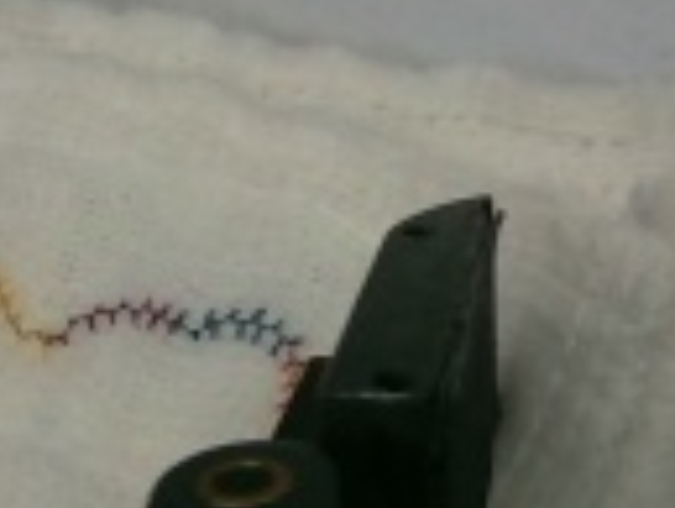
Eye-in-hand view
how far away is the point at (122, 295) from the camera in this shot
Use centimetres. The point at (122, 295) sits about 10.7 cm away.
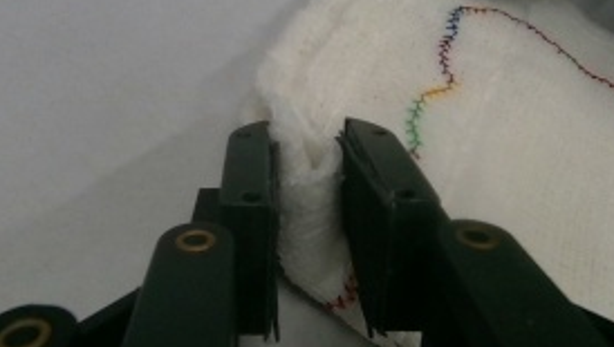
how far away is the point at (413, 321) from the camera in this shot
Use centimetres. The point at (413, 321) sits about 7.5 cm away.
